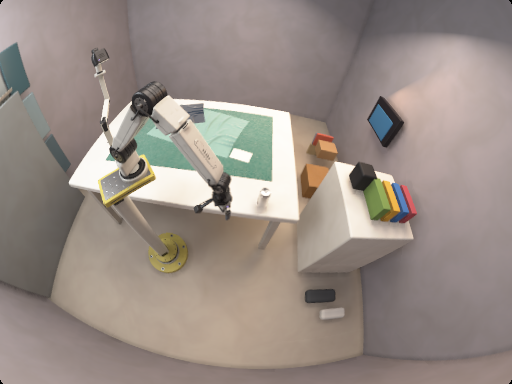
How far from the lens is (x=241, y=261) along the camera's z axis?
156.9 centimetres

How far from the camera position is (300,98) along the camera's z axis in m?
2.757

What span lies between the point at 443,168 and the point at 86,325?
9.917 ft

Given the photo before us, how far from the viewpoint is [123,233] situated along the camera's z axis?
1.503 meters

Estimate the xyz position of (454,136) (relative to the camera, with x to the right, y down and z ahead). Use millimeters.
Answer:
(1298, -363, 725)

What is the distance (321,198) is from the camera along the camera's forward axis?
134.9 centimetres

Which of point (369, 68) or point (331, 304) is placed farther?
point (369, 68)

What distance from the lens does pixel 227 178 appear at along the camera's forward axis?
23.93 inches

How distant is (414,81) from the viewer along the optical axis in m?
1.037

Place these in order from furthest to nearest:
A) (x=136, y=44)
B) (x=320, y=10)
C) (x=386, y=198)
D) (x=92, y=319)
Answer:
(x=136, y=44) → (x=320, y=10) → (x=92, y=319) → (x=386, y=198)

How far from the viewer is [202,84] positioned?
2634 mm

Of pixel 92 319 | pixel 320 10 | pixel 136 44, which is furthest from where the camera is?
pixel 136 44

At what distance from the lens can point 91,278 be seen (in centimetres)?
117.8

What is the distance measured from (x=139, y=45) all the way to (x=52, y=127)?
184.0cm

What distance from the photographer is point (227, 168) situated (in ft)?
3.767

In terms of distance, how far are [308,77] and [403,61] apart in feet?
5.035

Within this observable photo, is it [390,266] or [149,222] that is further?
[149,222]

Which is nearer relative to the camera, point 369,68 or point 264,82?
point 369,68

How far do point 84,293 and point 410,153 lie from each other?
309.9 centimetres

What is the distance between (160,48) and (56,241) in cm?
288.2

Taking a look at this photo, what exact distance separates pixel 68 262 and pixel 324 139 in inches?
126.40

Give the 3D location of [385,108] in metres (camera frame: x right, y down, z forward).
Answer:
(1.211, -0.781, 1.385)

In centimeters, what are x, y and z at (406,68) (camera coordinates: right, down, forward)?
(137.4, -112.8, 109.8)
